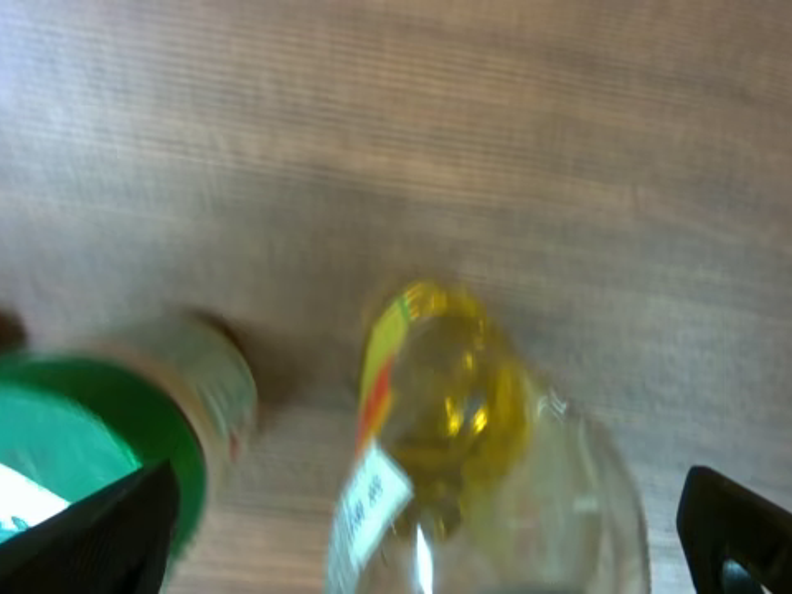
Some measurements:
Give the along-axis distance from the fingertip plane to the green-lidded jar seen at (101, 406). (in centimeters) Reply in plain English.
The green-lidded jar seen at (101, 406) lies ahead of the gripper tips, along the gripper axis, by 2cm.
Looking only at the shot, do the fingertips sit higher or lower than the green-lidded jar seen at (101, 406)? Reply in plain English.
The fingertips are lower in the shot.
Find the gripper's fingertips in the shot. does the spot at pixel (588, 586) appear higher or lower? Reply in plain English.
The spot at pixel (588, 586) is lower in the shot.
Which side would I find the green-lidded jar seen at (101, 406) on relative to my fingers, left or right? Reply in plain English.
Relative to my fingers, the green-lidded jar seen at (101, 406) is on my left.
